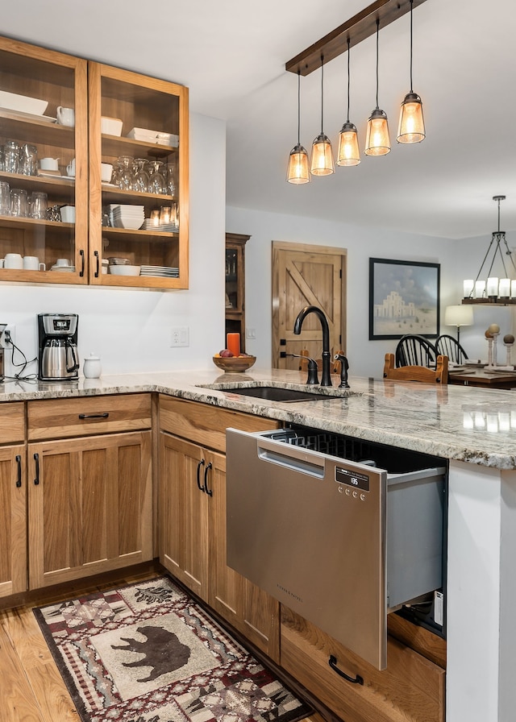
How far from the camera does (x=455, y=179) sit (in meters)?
4.79

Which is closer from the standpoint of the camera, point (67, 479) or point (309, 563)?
point (309, 563)

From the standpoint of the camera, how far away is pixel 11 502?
2.23 meters

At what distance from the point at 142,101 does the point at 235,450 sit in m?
2.08

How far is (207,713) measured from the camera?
163 cm

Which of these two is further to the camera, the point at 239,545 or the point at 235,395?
the point at 235,395

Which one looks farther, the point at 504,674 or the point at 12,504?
the point at 12,504

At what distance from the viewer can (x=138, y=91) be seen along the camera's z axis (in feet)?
9.23

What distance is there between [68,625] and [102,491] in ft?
1.76

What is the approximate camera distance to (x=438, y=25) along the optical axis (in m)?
2.35

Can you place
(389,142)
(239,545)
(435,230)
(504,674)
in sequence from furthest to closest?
1. (435,230)
2. (389,142)
3. (239,545)
4. (504,674)

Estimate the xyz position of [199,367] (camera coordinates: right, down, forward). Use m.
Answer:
(-0.35, 0.04, 3.34)

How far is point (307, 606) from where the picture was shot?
4.42 feet

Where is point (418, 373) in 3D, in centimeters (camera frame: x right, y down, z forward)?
(88, 7, 304)

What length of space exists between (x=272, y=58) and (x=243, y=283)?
309cm

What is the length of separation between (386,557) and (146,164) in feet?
7.96

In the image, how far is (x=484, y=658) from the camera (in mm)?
1112

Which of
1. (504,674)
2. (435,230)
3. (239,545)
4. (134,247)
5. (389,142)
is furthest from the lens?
(435,230)

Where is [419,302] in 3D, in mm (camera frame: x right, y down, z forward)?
(2245, -812, 7746)

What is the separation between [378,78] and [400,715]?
9.21 feet

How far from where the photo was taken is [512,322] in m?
7.45

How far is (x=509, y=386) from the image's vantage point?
4566 mm

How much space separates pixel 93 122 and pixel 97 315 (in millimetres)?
959
